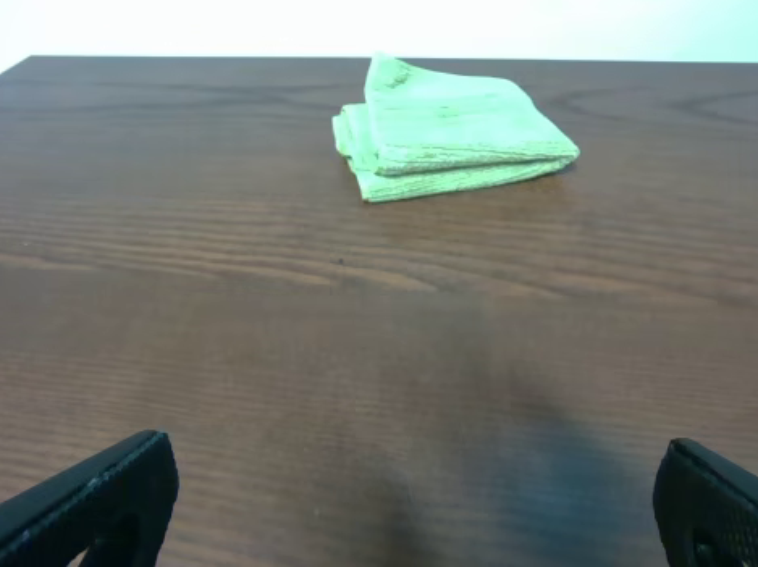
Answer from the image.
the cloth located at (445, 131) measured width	15 cm.
